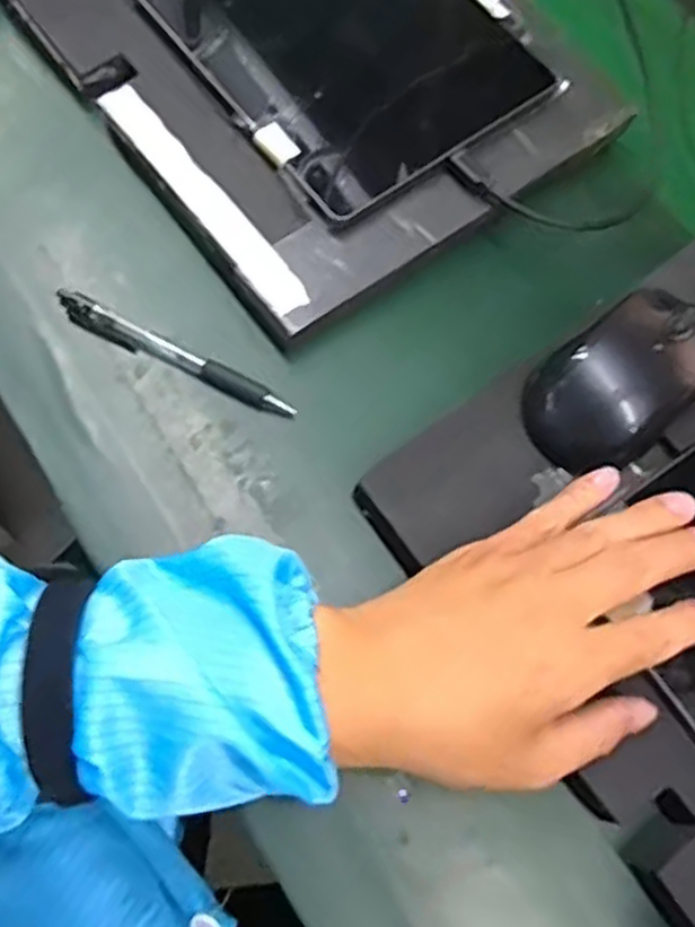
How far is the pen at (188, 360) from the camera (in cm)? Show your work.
Opposite edges: (58, 300), (295, 418)
Physical span across the view ≈ 14.3 cm
Span in the image = √((295 - 58)² + (418 - 300)²) = 265 px
Focal length ≈ 830 px
Distance = focal length · physical span / span in the image = 830 · 14.3 / 265 = 44.8 cm
